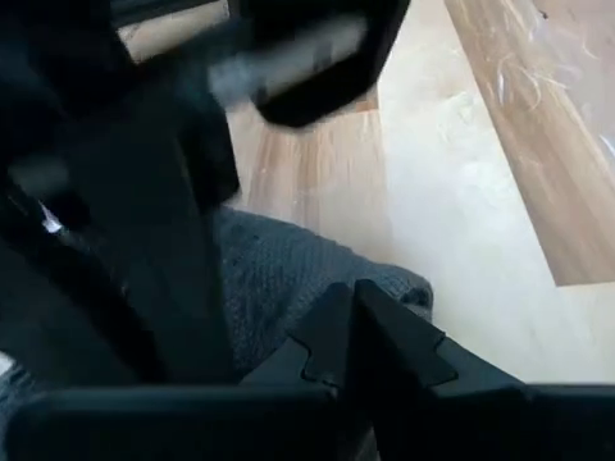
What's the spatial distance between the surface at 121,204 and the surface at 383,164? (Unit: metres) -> 0.114m
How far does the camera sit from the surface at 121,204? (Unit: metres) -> 0.079m
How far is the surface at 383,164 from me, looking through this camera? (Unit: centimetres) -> 16.9cm
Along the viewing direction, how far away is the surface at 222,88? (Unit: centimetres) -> 8.9cm
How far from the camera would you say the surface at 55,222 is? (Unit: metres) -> 0.081m
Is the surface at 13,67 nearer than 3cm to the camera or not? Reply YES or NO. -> NO
